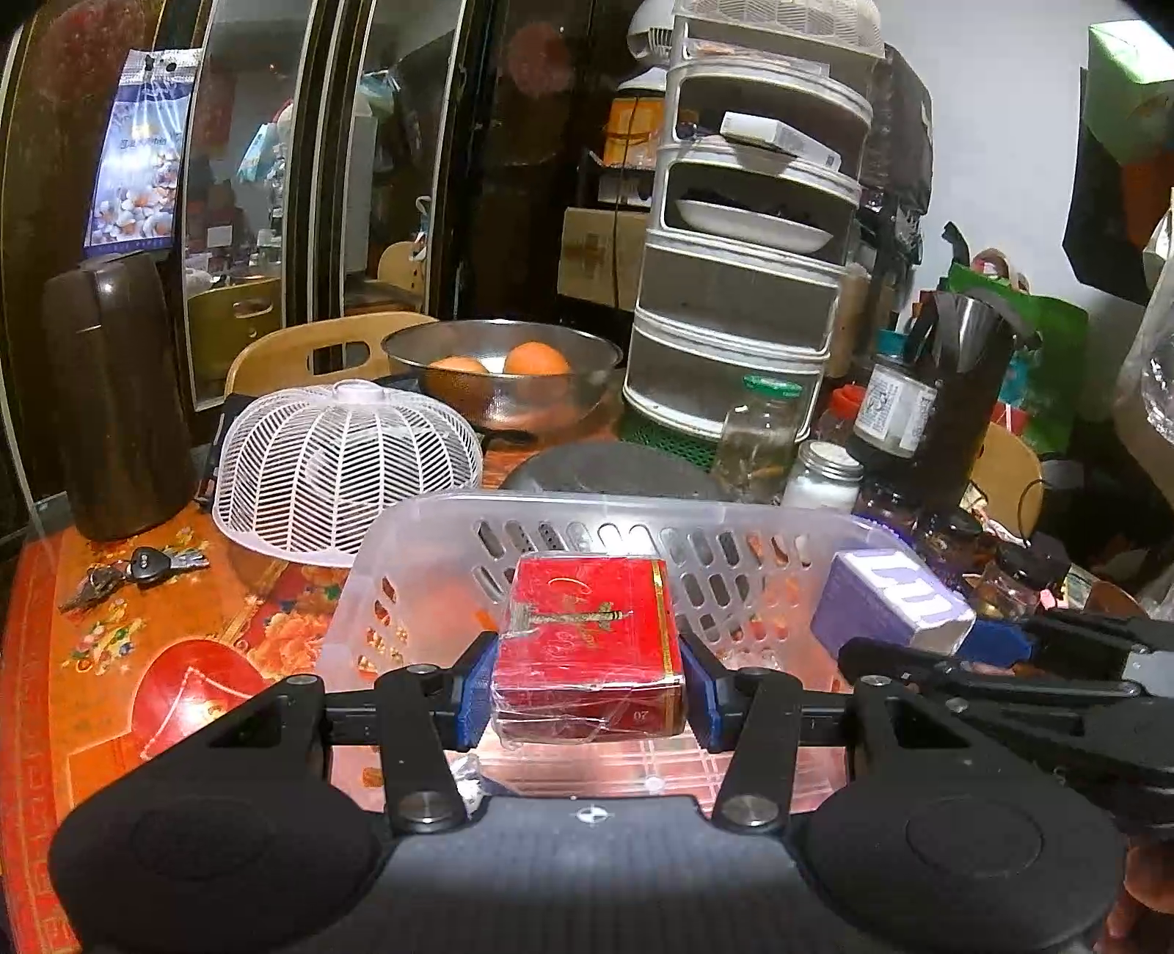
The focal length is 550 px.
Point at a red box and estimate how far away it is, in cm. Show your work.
Position in the image: (591, 646)
Edge pixels: (498, 649), (677, 646)
Size in pixels = √((677 - 498)² + (649 - 646)²) = 179 px
True size ≈ 4.6 cm
Depth = focal length × true size / size in pixels = 550 × 4.6 / 179 = 14.1 cm
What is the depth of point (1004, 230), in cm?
82.4
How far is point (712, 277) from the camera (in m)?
0.519
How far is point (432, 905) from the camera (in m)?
0.043
